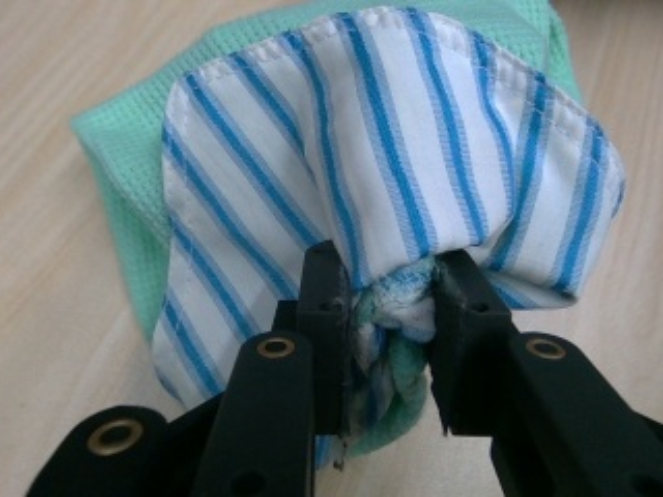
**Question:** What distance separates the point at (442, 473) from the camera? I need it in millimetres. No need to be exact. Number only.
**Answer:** 130

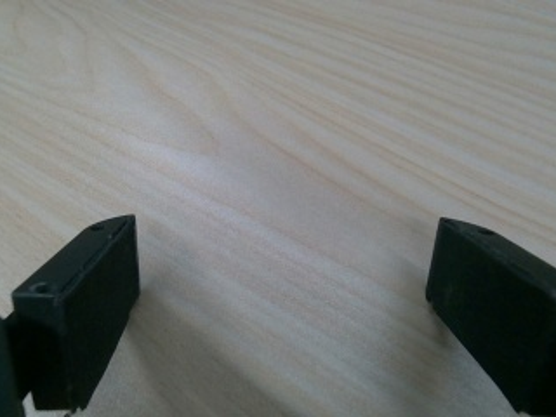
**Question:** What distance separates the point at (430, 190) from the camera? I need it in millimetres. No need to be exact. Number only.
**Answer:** 123

